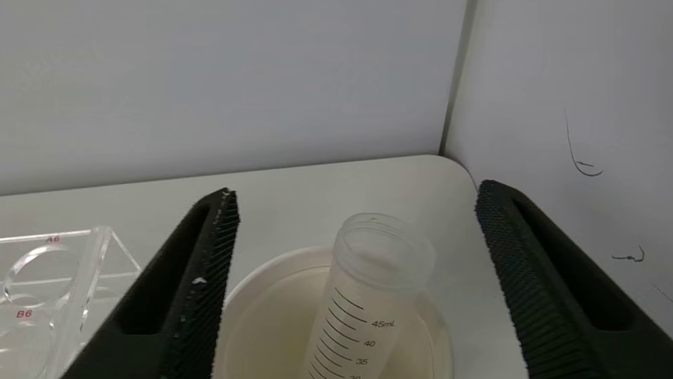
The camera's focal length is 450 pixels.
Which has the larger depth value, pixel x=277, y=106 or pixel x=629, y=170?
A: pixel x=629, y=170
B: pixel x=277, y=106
B
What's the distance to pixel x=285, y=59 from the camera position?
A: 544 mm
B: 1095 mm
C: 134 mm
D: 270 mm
D
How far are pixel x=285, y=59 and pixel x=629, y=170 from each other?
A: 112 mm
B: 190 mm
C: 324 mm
B
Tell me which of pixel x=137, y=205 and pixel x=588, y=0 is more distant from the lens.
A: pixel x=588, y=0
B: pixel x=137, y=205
B
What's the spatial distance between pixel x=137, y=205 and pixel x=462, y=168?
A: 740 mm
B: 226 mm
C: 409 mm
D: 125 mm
B
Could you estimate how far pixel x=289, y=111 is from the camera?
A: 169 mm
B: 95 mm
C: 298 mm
C
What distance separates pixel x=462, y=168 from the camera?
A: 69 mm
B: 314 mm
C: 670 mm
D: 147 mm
B
